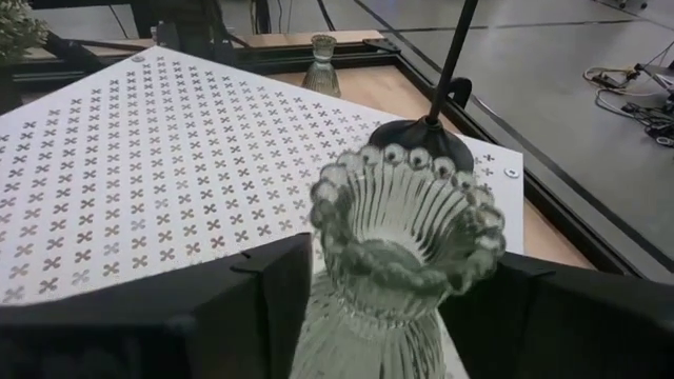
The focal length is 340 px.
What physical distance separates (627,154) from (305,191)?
2.766 metres

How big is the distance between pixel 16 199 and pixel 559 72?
3.732 meters

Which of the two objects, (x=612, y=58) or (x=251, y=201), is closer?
(x=251, y=201)

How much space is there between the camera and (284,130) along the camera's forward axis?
234 millimetres

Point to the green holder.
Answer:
(395, 253)

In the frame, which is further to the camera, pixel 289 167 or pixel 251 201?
pixel 289 167

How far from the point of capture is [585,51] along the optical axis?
344.7 cm

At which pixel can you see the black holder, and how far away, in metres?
[428,133], 0.203 metres

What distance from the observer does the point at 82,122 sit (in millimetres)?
218

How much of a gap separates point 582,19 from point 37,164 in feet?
18.016

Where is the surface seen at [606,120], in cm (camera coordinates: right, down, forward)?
(197.6, -51.6, 248.9)

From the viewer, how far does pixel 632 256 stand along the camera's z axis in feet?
5.144

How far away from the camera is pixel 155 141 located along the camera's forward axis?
213 millimetres

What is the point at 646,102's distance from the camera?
8.871 ft

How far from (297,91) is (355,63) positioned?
0.428 meters

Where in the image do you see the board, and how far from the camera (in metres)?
(138, 167), 0.195 metres

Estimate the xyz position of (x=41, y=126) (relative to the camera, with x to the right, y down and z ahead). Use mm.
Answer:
(-185, -40, 211)

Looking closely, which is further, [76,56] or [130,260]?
[76,56]

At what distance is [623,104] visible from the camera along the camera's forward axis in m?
2.671

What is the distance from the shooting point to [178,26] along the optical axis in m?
0.503
